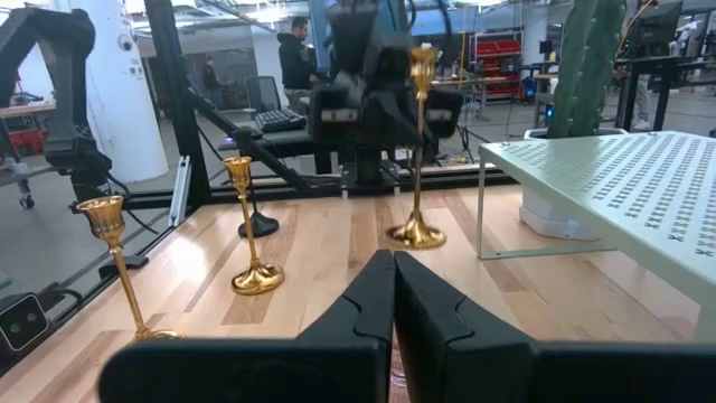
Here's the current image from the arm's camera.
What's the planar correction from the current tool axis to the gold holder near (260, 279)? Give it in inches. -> left 5 inches, down 7 inches
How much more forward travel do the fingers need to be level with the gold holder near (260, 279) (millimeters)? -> 296 millimeters
